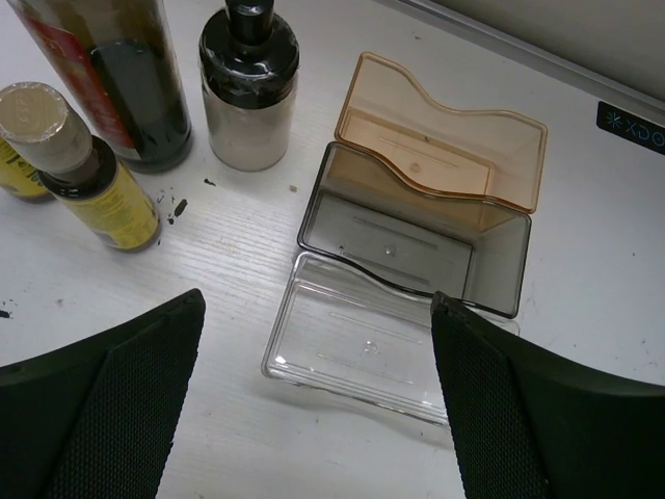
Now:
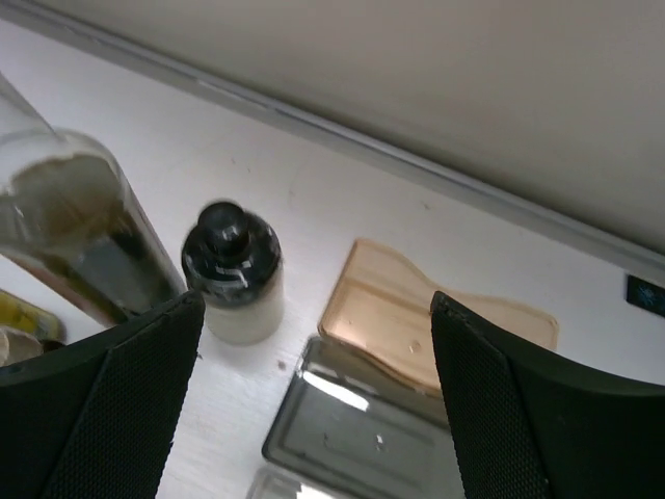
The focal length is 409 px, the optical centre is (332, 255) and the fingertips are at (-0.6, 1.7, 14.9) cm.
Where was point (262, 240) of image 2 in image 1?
[282, 34]
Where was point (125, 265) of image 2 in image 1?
[148, 66]
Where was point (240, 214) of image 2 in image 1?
out of view
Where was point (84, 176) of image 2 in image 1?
out of view
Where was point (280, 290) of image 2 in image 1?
[290, 114]
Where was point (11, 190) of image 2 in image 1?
out of view
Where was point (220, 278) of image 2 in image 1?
[244, 69]
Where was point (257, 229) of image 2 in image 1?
[276, 23]
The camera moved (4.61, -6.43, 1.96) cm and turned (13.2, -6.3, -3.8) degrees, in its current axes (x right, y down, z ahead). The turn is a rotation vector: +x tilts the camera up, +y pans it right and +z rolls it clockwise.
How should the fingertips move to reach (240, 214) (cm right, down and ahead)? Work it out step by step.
Match in image 1: out of view, so can't triangulate
Estimated depth ≈ 22.0 cm
Right of the camera = (x - centre x) · depth / focal length = (240 - 332) · 22.0 / 409 = -4.9 cm
Down from the camera = (y - centre y) · depth / focal length = (214 - 255) · 22.0 / 409 = -2.2 cm
Offset = (right, down, depth) - fingertips = (-4.9, -2.2, 22.0) - (-0.6, 1.7, 14.9) = (-4.3, -3.9, 7.1) cm
Between the fingers? no
